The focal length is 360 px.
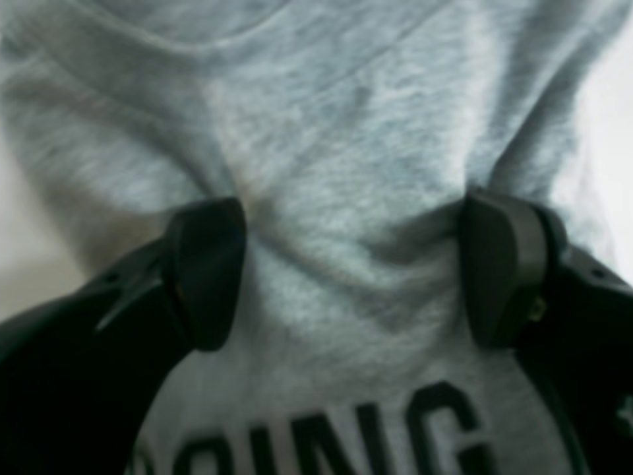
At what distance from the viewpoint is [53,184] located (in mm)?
124

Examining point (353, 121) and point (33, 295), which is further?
point (33, 295)

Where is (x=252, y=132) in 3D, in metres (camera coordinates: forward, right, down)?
(0.107, -0.018, -0.030)

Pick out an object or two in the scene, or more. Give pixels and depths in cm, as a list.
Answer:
- T-shirt (330,132): 10.1 cm

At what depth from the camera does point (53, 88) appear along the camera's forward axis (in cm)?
12.4

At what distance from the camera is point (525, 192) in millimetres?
93

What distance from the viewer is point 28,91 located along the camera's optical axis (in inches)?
4.96

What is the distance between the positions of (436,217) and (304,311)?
46mm

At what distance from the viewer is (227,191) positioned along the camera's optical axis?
0.363 feet

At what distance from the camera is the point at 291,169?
0.339 ft

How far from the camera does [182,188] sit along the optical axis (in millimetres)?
117

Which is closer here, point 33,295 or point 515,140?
point 515,140

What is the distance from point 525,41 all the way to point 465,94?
0.067 feet

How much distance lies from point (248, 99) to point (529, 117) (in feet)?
0.26

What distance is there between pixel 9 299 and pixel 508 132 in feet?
0.65

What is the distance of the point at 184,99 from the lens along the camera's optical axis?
112 millimetres

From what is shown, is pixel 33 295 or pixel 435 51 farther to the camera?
pixel 33 295

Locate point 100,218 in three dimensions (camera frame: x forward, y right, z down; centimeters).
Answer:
(12.1, -6.7, -0.6)
